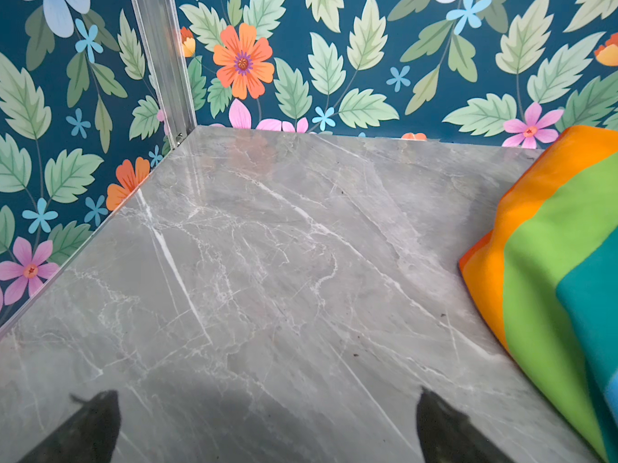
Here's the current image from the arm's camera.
- distance left right from fingers to the striped cloth at (604, 266) (inches)?
- Right 7.0 inches
- how far ahead along the gripper direction is the striped cloth at (604, 266)
Report lengths in inches.
- 3.0 inches
